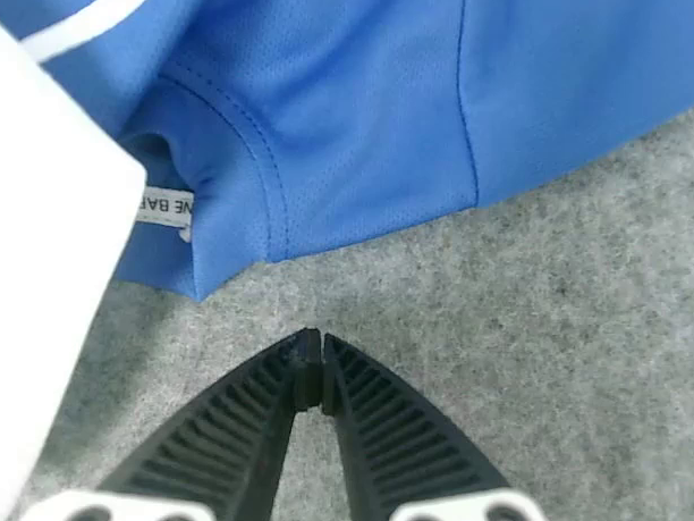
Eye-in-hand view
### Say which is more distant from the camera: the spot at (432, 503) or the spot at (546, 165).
spot at (546, 165)

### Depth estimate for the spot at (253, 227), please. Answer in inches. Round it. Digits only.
5

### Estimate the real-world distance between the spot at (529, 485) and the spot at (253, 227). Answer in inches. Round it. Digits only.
4

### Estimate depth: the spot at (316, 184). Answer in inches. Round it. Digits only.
5

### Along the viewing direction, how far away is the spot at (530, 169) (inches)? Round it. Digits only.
5

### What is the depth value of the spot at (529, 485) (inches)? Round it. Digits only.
5

